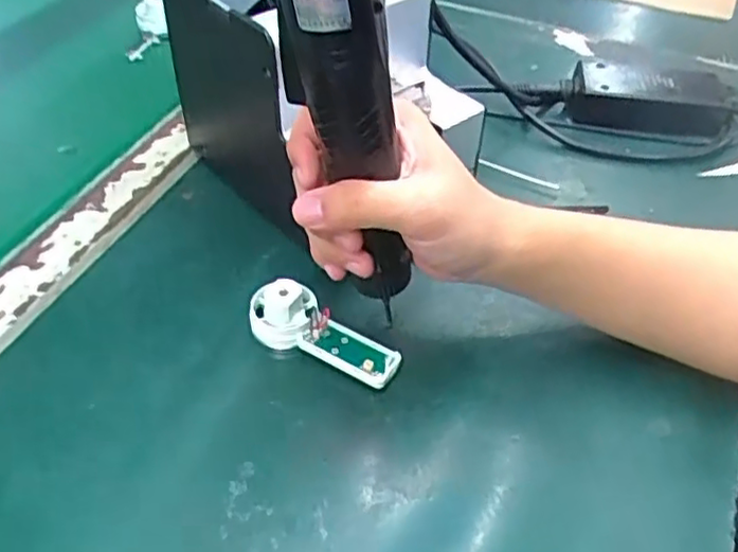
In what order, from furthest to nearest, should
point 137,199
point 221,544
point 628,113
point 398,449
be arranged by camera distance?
point 628,113 > point 137,199 > point 398,449 > point 221,544

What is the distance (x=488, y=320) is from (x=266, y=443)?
0.156 metres

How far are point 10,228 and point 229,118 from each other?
531mm

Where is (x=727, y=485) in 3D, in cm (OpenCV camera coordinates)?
(18.3, 10.7, 36.4)

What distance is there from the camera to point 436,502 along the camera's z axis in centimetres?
35.6

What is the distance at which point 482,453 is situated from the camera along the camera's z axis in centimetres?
37.6

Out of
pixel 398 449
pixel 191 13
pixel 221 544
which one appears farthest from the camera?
pixel 191 13

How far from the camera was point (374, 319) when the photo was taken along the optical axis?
416 millimetres

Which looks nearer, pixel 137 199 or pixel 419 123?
pixel 419 123

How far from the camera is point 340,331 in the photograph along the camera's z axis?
0.415 meters

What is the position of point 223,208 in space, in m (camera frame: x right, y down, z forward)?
(-0.103, -0.048, 0.507)

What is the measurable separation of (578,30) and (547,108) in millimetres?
166

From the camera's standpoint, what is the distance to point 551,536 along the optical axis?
0.347 m

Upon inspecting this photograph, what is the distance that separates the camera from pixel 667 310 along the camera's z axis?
1.250 ft

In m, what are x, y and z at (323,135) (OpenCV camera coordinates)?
(-0.021, -0.064, 0.323)

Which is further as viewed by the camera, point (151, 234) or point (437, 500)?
point (151, 234)

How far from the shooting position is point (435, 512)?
35.3 centimetres

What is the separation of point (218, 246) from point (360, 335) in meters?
0.126

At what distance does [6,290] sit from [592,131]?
17.66 inches

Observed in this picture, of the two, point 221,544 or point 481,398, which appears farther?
point 481,398

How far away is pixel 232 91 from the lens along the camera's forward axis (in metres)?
0.473

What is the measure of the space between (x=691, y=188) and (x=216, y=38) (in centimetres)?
36.2

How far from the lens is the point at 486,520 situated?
0.352 meters
